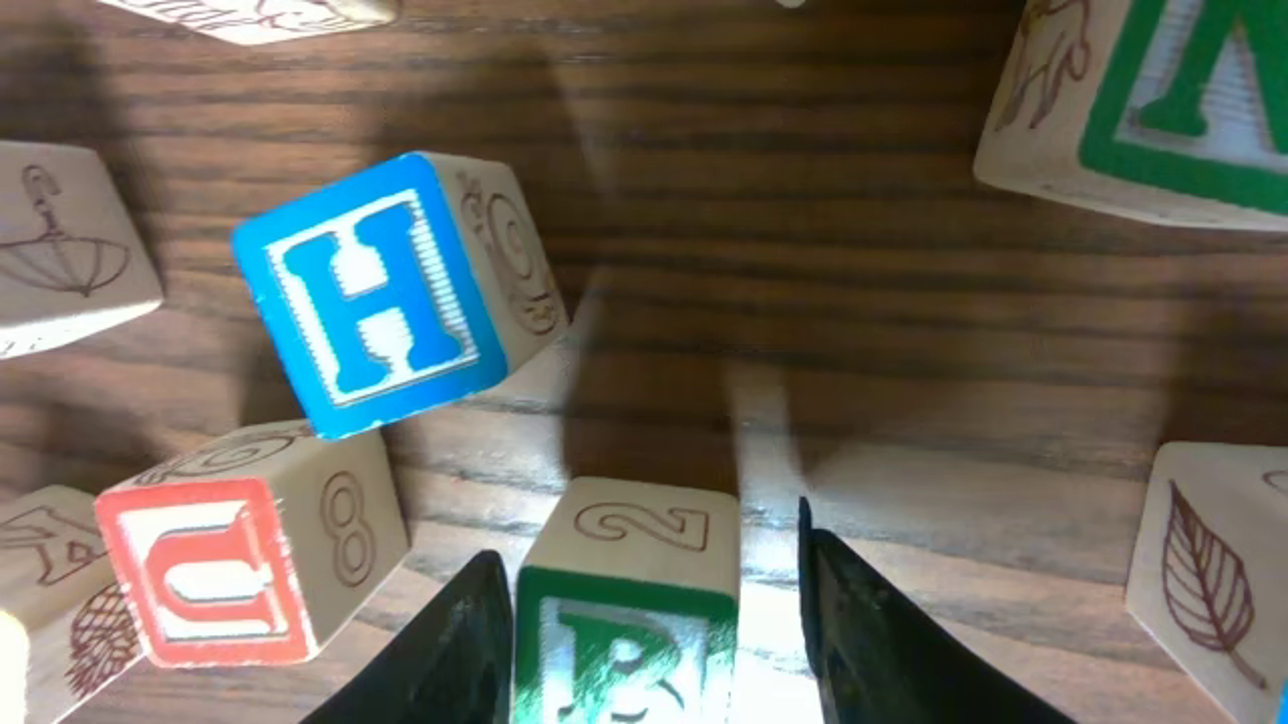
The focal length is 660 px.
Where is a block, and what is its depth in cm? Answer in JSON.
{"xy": [395, 268], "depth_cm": 8.2}
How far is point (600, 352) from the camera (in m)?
0.112
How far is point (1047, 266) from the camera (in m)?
0.099
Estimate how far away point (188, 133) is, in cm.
11.4
